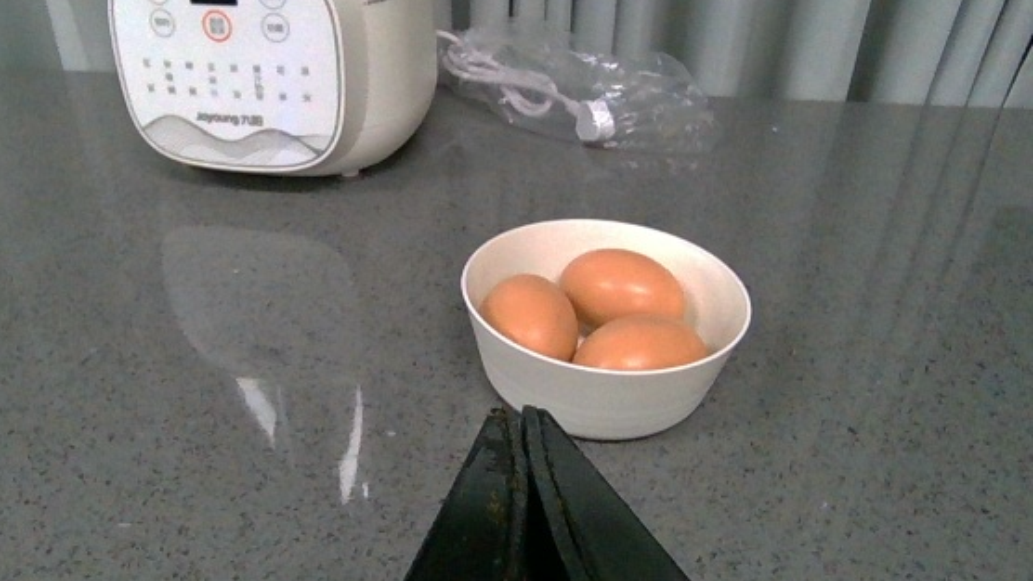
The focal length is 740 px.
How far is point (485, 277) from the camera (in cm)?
33.4
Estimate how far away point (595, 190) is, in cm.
51.3
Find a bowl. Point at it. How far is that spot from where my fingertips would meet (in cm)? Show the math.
Where the fingertips would meet: at (498, 429), depth ≈ 10.0 cm
Bowl: at (597, 403), depth ≈ 27.4 cm
Forward = object depth − fingertip depth = 27.4 − 10.0 = 17.4 cm
Right of the fingertips ≈ 5.0 cm
Down from the fingertips ≈ 2.9 cm
Distance = √(forward² + right² + down²) = √(17.4² + 5.0² + 2.9²) = 18.3 cm
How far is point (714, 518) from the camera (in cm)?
26.3
